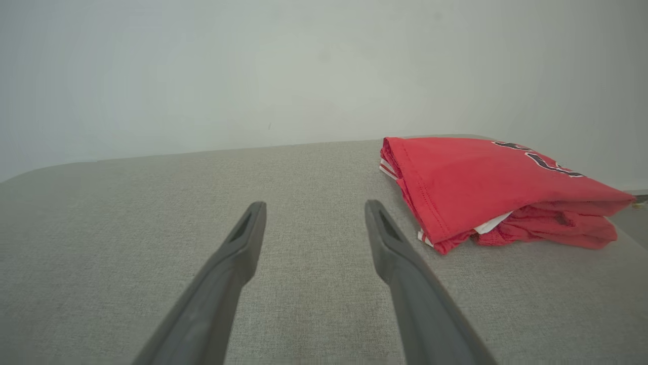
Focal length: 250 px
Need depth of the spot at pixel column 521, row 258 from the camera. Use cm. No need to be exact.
Close to 22 cm.
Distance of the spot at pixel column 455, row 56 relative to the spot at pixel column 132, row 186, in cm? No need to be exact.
roughly 66 cm
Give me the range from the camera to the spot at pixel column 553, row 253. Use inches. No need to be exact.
I'd estimate 9 in.
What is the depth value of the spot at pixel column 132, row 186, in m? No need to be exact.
It's about 0.37 m away.
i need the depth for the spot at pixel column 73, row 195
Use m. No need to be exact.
Looks like 0.36 m.
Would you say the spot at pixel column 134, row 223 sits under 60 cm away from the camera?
yes
